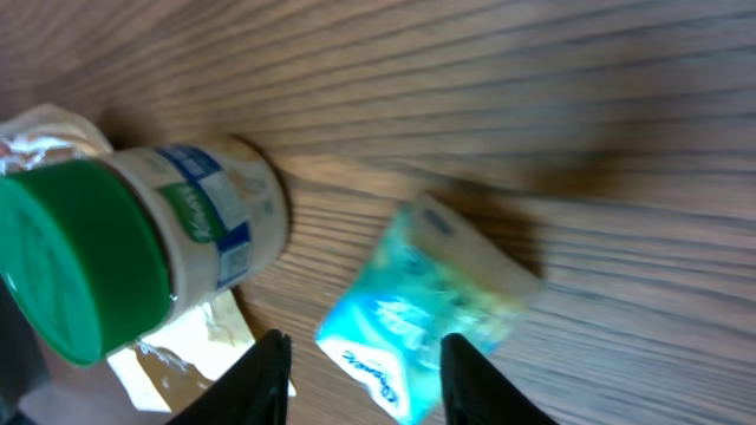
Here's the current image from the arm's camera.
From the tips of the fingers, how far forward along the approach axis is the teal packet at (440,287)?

2.2 cm.

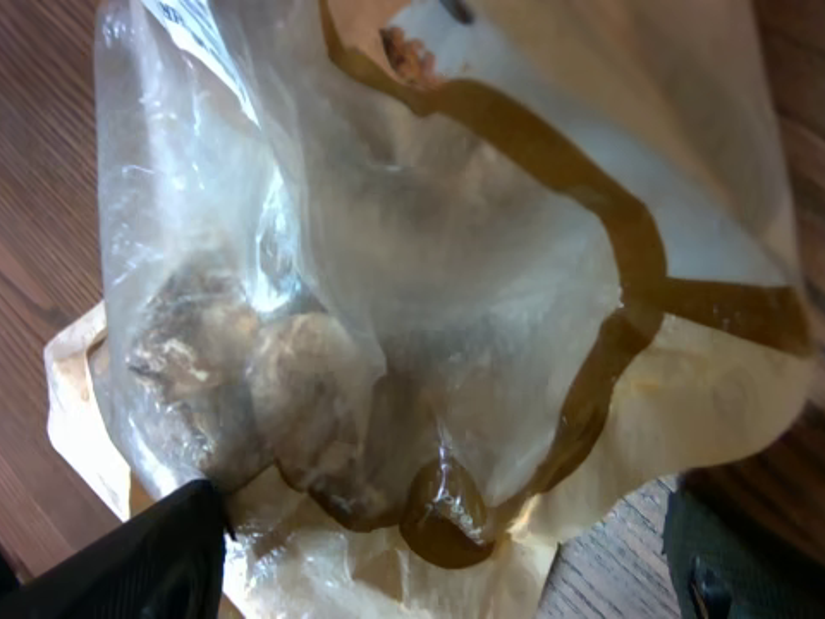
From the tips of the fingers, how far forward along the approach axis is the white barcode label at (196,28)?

3.8 cm.

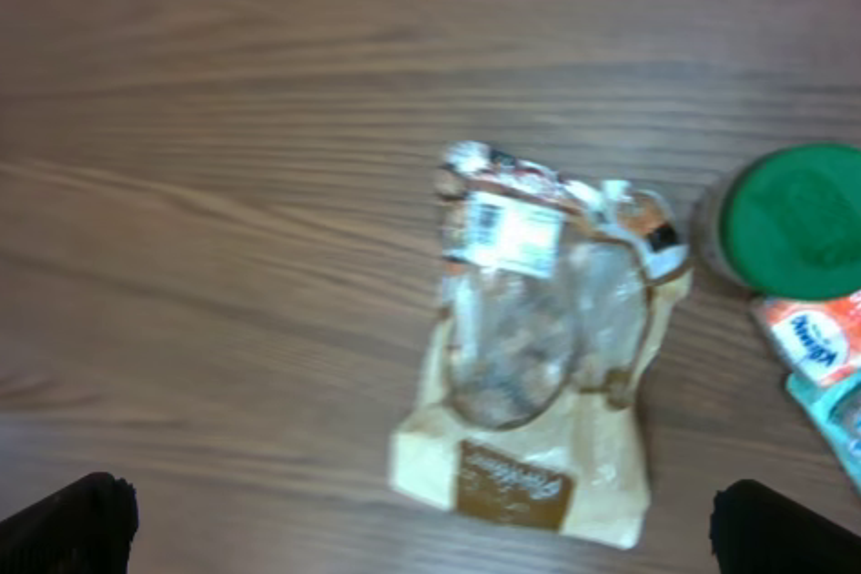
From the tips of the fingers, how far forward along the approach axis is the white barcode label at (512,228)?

23.0 cm.

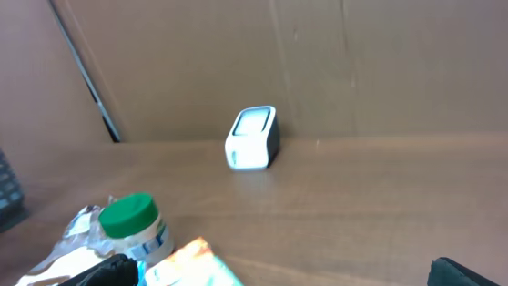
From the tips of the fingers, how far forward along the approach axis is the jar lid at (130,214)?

22.0 cm.

